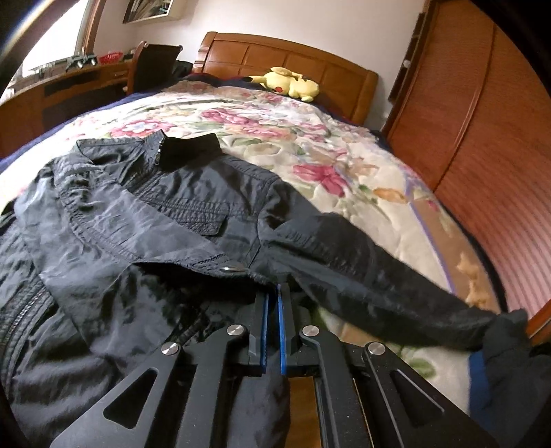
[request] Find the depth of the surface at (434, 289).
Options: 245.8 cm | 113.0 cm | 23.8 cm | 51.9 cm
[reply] 23.8 cm
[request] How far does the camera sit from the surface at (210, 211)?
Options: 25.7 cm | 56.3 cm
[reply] 25.7 cm
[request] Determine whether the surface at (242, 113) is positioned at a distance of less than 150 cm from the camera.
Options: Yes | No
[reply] Yes
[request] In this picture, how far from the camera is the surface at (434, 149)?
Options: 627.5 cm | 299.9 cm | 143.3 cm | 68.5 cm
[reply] 68.5 cm
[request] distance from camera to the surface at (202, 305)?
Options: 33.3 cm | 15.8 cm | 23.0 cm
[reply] 15.8 cm
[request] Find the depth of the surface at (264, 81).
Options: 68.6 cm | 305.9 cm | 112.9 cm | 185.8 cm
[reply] 112.9 cm
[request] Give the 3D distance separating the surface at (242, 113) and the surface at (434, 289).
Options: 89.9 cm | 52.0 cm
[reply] 89.9 cm
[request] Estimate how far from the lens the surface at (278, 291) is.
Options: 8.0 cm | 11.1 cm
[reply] 11.1 cm
